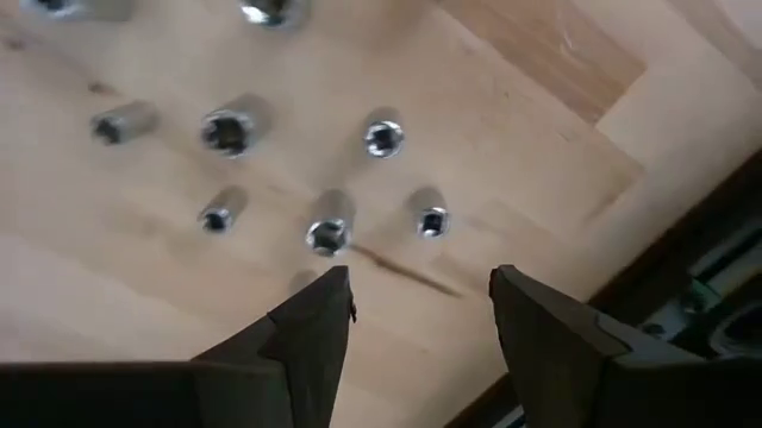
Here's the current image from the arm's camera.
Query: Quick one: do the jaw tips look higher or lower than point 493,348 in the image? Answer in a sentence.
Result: In the image, the jaw tips appear higher than point 493,348.
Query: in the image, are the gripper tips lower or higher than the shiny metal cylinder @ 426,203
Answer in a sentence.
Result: The gripper tips are lower in the image.
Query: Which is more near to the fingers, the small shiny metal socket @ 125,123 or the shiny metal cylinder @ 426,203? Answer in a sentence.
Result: Of the small shiny metal socket @ 125,123 and the shiny metal cylinder @ 426,203, the one closer to the gripper's fingertips is the shiny metal cylinder.
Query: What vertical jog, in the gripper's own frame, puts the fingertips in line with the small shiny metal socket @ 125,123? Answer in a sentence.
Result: For the arm to point straight at the small shiny metal socket @ 125,123, its up/down shift in the gripper's frame is 0.038 m up.
